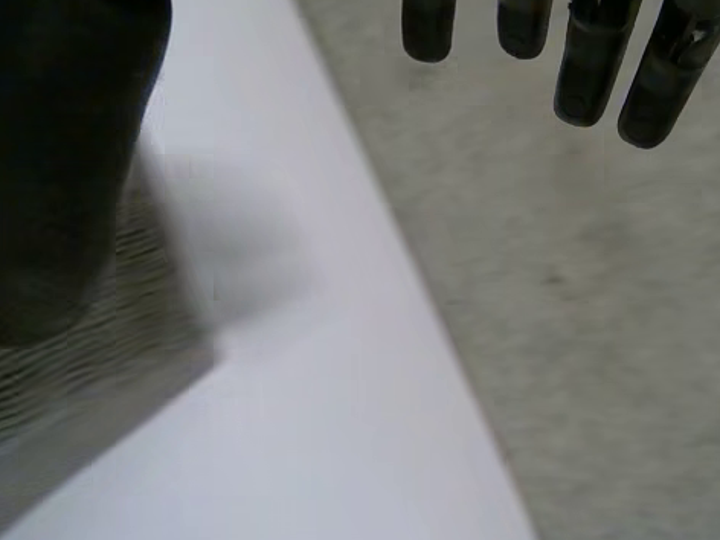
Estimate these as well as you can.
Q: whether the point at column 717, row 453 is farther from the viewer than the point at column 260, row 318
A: Yes
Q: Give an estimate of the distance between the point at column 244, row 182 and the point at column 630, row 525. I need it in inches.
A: ~17.3 in
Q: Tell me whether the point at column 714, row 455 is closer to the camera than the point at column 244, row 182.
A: No
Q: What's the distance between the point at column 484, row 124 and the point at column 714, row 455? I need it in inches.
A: ~13.1 in
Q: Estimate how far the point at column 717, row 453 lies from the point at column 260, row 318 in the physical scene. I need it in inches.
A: ~15.5 in
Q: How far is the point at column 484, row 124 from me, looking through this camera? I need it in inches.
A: ~19.0 in
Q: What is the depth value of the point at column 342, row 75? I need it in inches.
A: ~20.3 in
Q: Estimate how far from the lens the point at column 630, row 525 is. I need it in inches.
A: ~20.1 in
